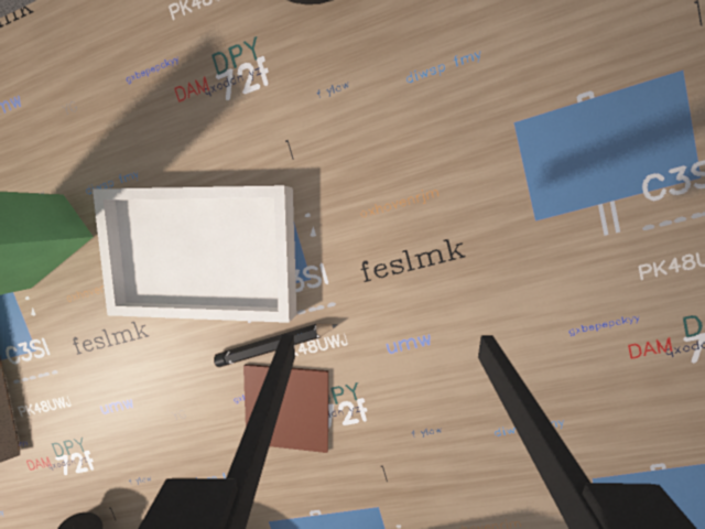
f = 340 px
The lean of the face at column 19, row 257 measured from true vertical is 0 deg.
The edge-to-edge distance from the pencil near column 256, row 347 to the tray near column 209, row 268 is 0.8 centimeters.
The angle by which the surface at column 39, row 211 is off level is 90 deg.
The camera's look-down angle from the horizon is 78 deg.
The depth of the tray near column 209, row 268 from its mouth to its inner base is 1.0 centimeters.
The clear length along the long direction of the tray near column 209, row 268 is 11.5 centimeters.
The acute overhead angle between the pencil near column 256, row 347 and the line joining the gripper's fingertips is 19 deg.
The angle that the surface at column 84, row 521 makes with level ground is 90 deg.
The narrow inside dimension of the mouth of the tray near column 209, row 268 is 7.1 centimeters.
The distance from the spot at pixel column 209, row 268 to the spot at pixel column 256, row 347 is 6.1 centimeters.
